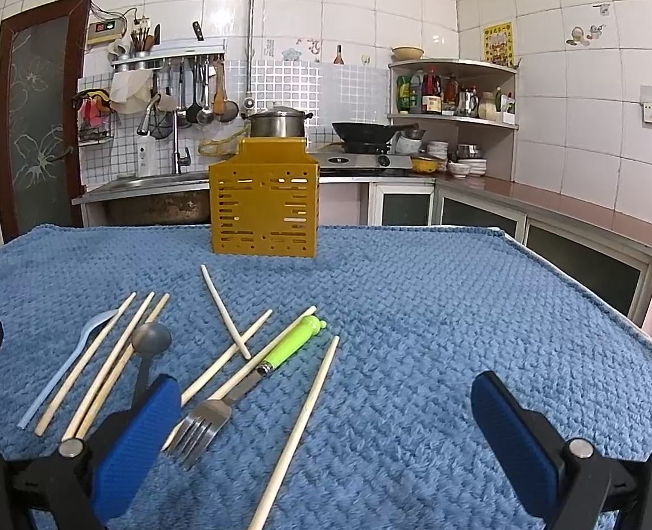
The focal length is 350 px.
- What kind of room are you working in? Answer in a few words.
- A kitchen with tiled walls.
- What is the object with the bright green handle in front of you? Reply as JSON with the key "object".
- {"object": "fork"}
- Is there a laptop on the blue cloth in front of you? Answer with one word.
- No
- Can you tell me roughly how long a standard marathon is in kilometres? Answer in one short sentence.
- A standard marathon is about 42.2 kilometres long.
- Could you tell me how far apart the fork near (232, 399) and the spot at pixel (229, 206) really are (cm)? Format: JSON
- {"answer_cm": 32}
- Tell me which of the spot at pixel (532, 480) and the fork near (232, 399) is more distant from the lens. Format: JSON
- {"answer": "fork near (232, 399)"}
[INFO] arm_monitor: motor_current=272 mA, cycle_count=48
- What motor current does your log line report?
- The log line reports a motor current of 272 mA.
